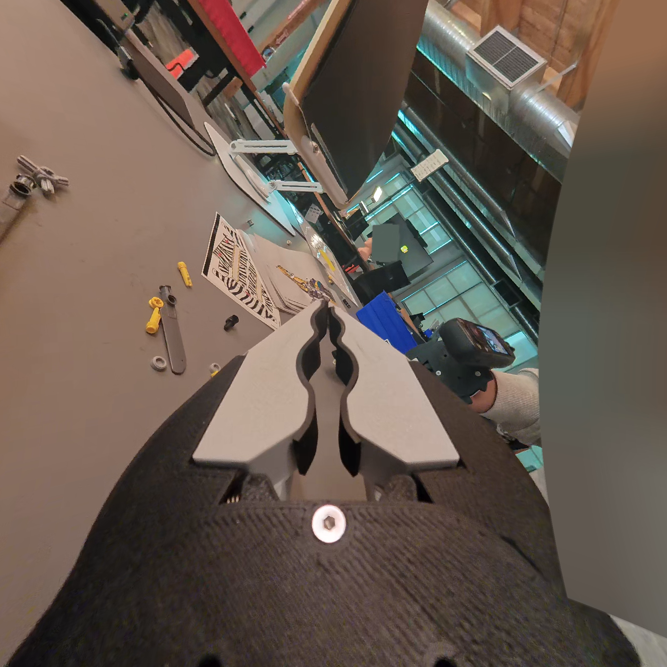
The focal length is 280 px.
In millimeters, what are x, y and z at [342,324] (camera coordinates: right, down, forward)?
(4, -4, 118)

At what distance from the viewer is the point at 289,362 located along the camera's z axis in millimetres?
94

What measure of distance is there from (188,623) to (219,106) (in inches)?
228.54

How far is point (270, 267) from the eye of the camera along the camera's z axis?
396 mm

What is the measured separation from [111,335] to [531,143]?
12.030 feet

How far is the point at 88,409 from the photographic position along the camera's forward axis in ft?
0.383

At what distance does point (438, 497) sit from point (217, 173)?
1.644 ft

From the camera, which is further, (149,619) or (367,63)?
(367,63)

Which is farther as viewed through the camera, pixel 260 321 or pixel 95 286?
pixel 260 321

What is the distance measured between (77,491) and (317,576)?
0.108 metres

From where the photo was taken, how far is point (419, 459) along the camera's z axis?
0.214 ft

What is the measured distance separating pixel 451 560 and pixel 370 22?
2.009ft

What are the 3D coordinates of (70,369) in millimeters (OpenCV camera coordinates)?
(-112, 15, 120)

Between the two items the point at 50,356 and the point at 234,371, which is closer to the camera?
the point at 234,371

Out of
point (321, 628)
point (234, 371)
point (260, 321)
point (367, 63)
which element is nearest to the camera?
point (321, 628)

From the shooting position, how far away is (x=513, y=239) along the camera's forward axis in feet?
15.231

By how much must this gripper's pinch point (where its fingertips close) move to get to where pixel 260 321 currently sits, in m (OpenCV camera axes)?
(-0.076, 0.002, 0.137)

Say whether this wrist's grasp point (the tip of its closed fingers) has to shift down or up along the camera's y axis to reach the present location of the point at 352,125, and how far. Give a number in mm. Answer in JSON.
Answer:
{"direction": "up", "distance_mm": 358}

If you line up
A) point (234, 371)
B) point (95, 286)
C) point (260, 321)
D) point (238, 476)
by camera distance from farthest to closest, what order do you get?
point (260, 321), point (95, 286), point (234, 371), point (238, 476)

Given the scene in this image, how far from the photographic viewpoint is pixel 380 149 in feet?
2.067

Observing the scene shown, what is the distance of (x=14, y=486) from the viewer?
3.50 inches

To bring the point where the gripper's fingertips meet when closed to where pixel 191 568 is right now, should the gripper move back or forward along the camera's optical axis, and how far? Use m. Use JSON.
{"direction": "back", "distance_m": 0.108}

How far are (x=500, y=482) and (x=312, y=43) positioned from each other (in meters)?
0.517

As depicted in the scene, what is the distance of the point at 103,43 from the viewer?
1.061ft

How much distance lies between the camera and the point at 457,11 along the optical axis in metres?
3.598

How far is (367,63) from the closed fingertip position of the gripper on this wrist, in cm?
51.6

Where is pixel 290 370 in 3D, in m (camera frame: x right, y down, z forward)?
(-0.014, 0.012, 0.090)
